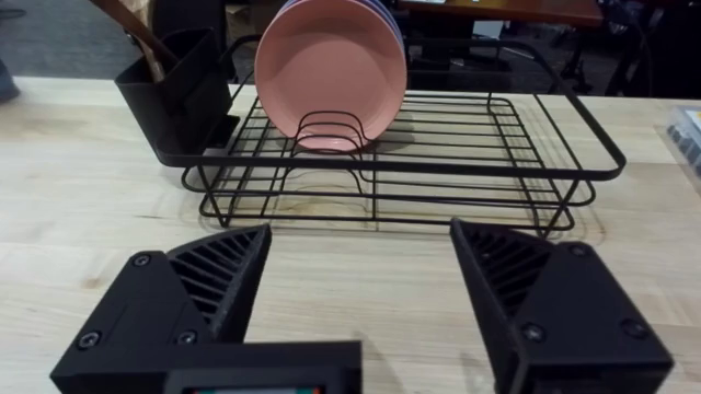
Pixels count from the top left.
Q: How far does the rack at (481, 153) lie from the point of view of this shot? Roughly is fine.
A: 51 cm
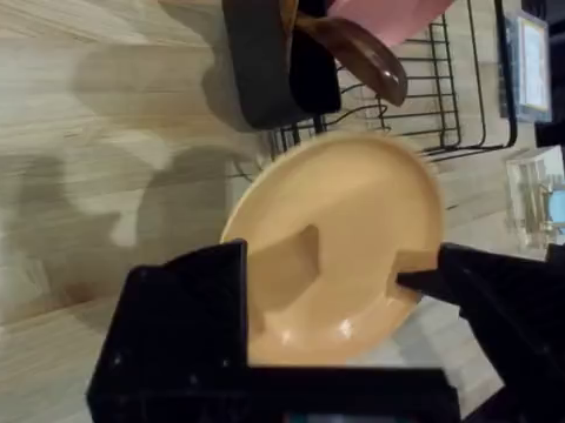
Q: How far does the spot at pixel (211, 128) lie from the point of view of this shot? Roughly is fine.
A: 45 cm
